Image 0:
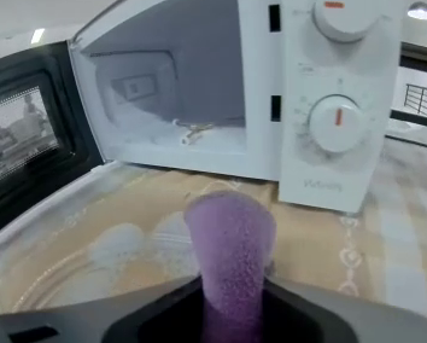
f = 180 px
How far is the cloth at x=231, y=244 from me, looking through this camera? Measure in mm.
91
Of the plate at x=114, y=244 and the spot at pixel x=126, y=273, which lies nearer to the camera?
spot at pixel x=126, y=273
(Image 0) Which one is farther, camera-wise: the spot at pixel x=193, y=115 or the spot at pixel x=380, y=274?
spot at pixel x=193, y=115
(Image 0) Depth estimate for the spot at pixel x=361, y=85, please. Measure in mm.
91
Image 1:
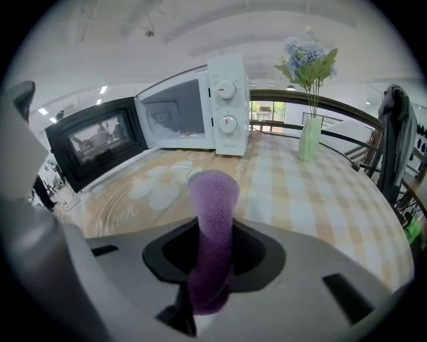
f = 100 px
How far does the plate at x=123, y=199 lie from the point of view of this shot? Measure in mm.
158
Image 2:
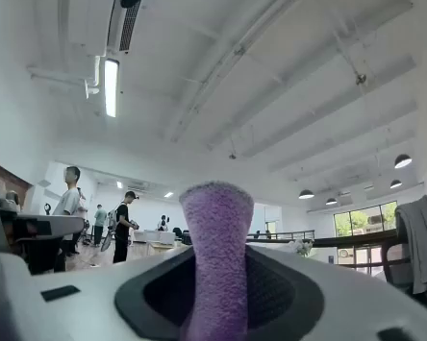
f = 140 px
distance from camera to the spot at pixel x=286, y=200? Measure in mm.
5675
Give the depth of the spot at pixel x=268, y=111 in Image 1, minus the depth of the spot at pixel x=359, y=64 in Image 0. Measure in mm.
4583
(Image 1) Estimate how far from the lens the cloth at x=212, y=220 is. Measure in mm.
86
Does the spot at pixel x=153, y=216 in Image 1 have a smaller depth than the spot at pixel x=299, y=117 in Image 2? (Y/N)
Y.
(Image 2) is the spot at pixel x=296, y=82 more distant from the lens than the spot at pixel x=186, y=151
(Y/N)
N.
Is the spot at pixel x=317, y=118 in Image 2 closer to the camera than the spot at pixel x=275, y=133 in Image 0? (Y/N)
N.
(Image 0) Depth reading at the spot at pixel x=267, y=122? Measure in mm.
165
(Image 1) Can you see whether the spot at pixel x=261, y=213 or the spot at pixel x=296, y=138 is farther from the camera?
spot at pixel x=296, y=138
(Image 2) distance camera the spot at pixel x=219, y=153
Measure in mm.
4852
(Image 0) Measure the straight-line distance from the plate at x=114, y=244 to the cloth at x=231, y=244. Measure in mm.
134
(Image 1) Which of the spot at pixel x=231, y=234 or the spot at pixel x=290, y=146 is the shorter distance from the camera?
spot at pixel x=231, y=234
